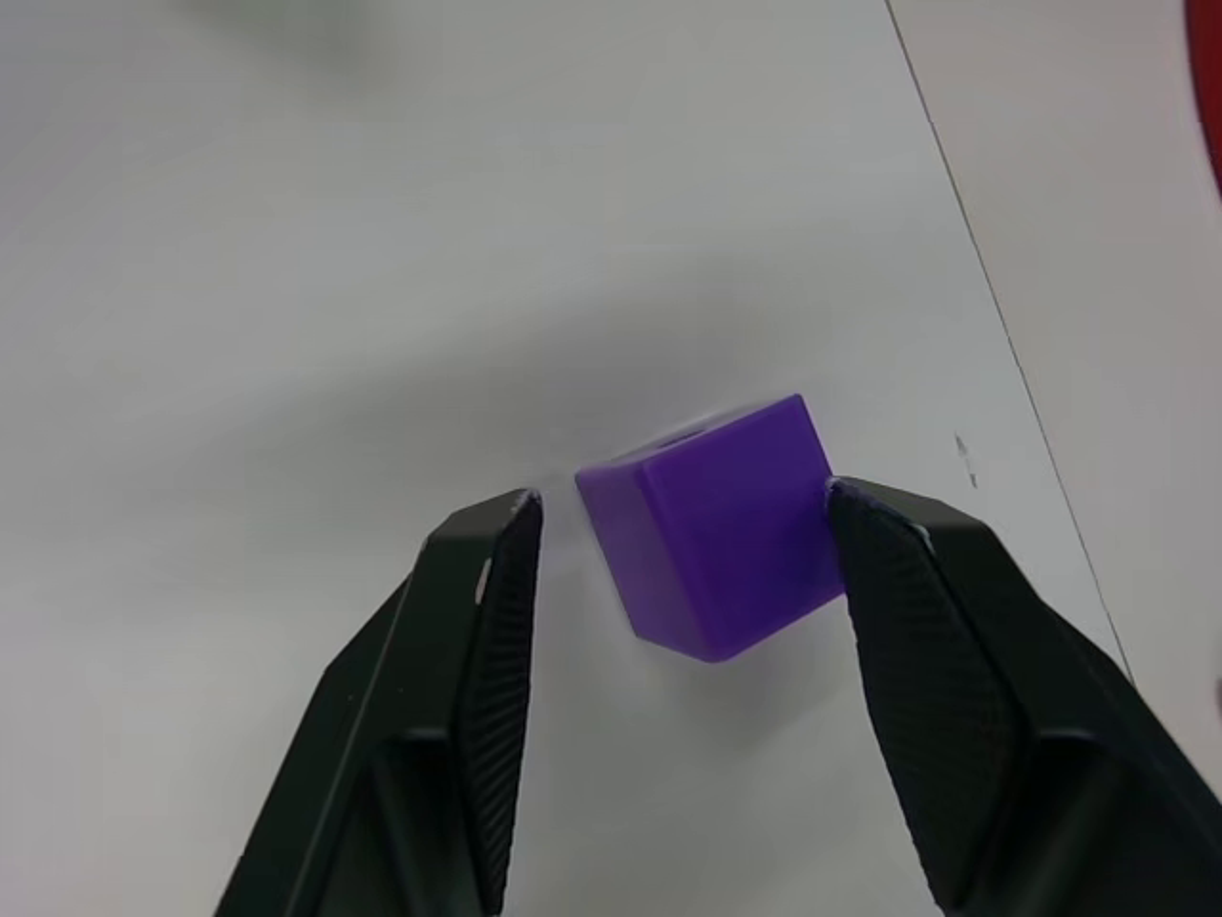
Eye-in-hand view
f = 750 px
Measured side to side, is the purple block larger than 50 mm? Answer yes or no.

No

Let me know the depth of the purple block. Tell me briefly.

Close to 100 mm.

